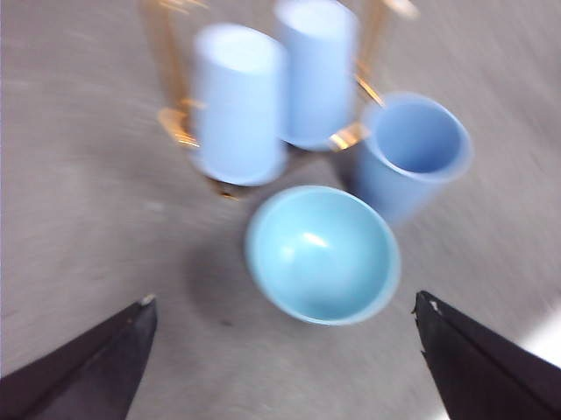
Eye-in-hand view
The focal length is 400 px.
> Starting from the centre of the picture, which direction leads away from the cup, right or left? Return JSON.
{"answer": "left"}
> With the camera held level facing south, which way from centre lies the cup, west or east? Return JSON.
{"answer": "west"}
